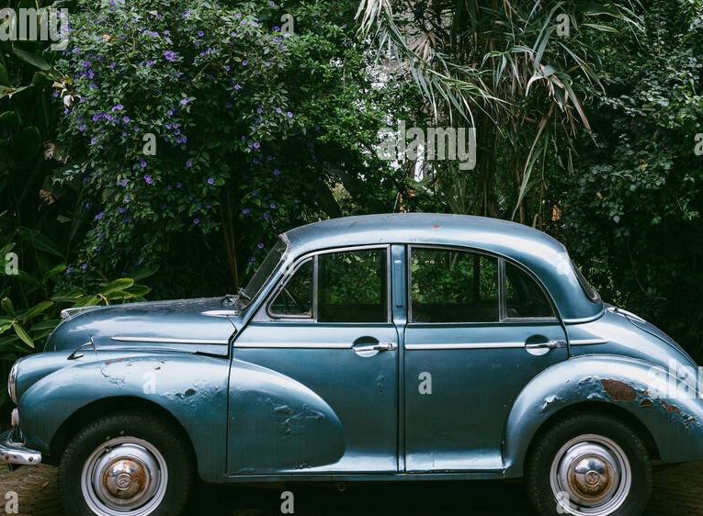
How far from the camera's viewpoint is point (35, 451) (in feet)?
16.0

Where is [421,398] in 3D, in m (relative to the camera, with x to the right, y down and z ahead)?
(0.37, 0.73, 4.86)

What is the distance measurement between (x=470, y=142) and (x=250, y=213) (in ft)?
5.82

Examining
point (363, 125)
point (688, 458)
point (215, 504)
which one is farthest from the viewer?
point (363, 125)

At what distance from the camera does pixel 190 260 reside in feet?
24.0

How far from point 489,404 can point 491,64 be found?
10.5ft

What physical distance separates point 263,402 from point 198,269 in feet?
9.19

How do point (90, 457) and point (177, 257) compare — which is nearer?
point (90, 457)

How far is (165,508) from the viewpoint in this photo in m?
4.90

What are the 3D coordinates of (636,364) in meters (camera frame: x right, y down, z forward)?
(1.49, 0.56, 4.82)

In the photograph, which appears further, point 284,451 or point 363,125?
point 363,125

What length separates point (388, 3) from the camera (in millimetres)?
6783

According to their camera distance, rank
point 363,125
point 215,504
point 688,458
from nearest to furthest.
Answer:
point 688,458 < point 215,504 < point 363,125

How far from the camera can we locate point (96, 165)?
6727mm

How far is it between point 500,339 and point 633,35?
3.22m

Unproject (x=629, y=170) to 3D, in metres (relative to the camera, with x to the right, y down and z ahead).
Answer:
(1.92, -0.60, 6.26)

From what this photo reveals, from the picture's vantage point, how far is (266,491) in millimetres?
5848

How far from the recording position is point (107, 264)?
7.18m

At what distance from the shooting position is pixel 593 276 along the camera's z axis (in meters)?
7.03

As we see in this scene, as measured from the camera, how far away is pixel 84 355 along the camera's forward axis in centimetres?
504

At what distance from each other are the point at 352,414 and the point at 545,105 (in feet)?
10.6

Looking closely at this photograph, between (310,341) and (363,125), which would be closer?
(310,341)

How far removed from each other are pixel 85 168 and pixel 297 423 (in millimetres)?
3033
